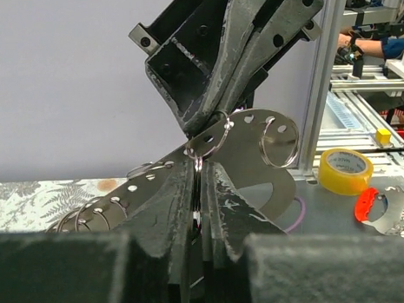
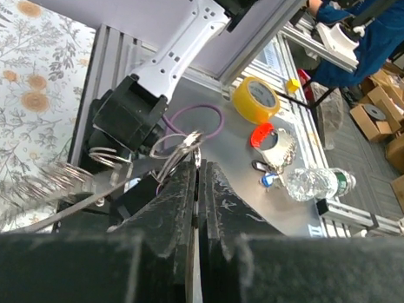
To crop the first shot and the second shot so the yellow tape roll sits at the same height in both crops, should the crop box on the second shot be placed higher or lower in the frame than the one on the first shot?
Higher.
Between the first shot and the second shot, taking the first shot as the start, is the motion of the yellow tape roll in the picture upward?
Yes.
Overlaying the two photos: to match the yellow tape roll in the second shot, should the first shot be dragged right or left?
Left.
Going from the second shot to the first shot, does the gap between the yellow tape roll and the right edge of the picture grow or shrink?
Shrink.
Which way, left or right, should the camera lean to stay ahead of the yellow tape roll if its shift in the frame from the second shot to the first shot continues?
Right.
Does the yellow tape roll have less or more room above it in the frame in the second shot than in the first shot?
Less.
